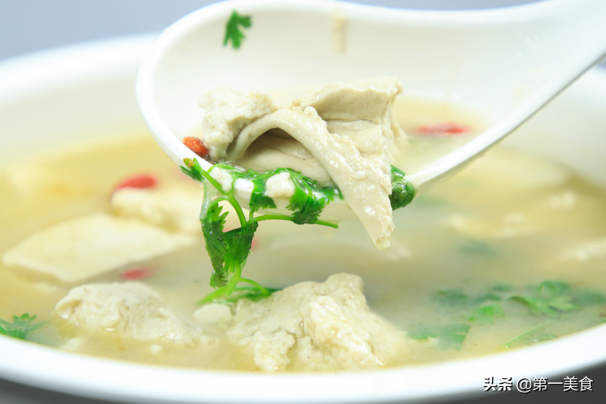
**The cilantro stem at column 290, row 219 — depth in inches? Round it. Number only.**
8

**Find the real distance, not the image one, between the green cilantro leaf at column 547, row 304 and the cilantro stem at column 290, row 219. Measure in inches. Round it. Number only.**
3

**What is the depth value of the soft tofu slice at column 314, row 139 in inches? Round it. Number only.**
8

**If I'm looking through this camera, how far away is the green cilantro leaf at column 547, row 304 in inches? Round it. Number only.**
10

